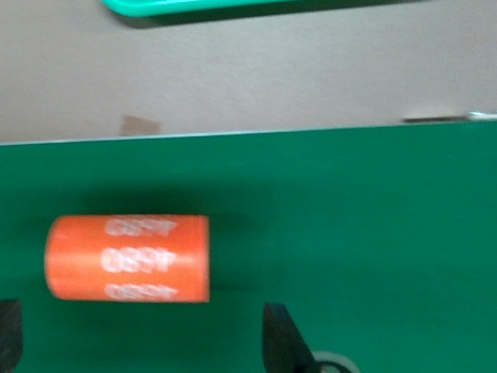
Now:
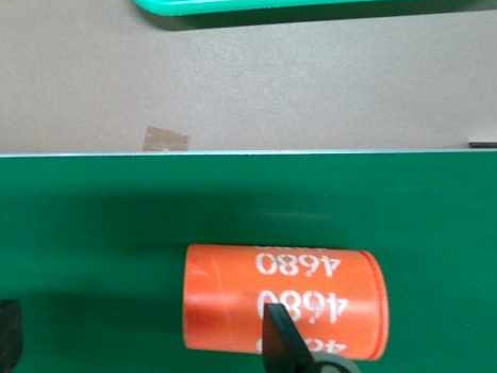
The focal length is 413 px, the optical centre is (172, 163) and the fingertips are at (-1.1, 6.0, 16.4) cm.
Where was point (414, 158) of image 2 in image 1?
[351, 133]
